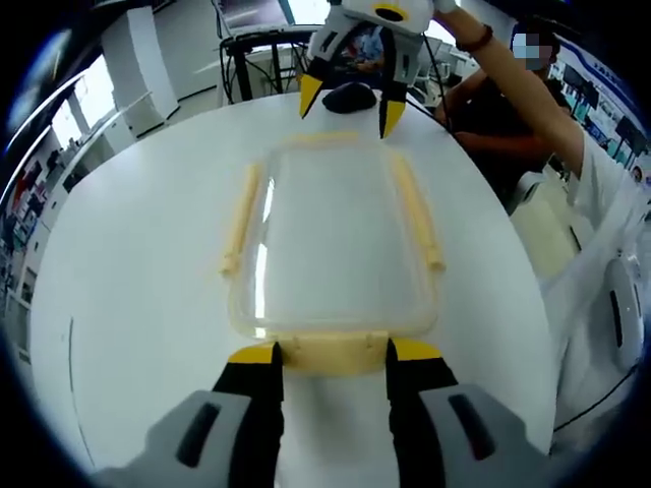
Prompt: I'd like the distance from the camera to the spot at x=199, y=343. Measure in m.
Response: 0.115 m

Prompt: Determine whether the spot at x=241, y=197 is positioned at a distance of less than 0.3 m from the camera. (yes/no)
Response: yes

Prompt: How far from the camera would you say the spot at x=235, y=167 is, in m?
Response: 0.209 m

